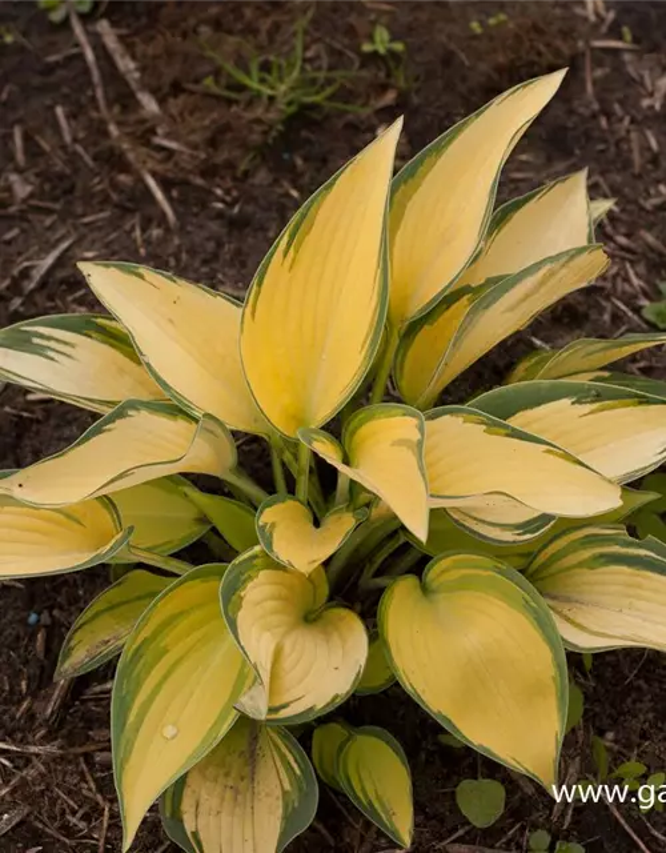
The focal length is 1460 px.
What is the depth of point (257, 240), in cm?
78.4
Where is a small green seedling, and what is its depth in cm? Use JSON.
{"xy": [280, 81], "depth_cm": 81.9}
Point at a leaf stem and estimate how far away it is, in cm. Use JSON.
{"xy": [354, 545], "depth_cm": 64.0}
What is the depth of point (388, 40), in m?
0.834
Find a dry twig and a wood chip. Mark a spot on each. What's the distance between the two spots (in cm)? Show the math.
Dry twig: at (112, 121), depth: about 82.1 cm
Wood chip: at (128, 68), depth: about 83.7 cm
Offset in the image plane: about 3.5 cm
Depth offset = 83.7 - 82.1 = 1.6 cm
Total distance = sqrt(offset in the image plane^2 + depth offset^2) = sqrt(3.5^2 + 1.6^2) = 3.8 cm
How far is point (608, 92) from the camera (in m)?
0.839
